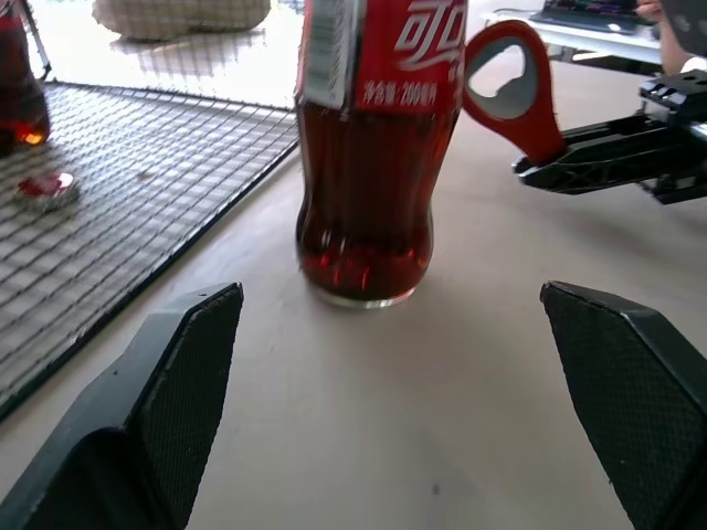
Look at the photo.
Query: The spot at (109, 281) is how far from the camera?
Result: 174mm
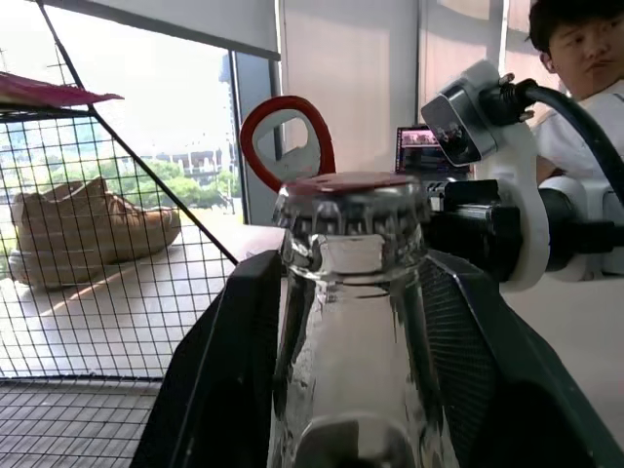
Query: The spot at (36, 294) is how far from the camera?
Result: 467mm
